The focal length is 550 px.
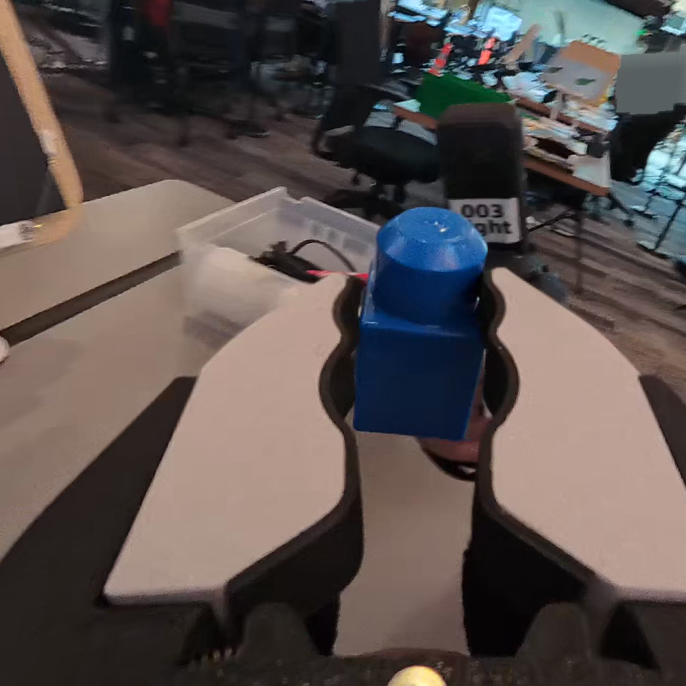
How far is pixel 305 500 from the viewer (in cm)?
7.4

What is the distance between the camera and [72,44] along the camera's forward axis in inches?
162.51

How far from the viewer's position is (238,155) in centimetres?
314.1

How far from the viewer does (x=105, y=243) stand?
717 mm

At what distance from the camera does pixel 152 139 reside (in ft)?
9.89

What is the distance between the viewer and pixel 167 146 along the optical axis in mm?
2981

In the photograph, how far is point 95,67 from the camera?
12.003ft

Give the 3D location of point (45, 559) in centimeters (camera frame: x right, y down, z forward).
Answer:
(-3.4, 2.5, 7.2)

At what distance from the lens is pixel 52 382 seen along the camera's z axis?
51.0 centimetres

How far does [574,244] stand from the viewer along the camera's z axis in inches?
132.68

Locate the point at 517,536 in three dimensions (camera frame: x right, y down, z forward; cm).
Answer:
(2.2, 2.4, 6.6)

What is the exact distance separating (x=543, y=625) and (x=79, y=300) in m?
0.63

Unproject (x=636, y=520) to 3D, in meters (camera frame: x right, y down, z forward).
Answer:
(0.037, 0.022, 0.065)
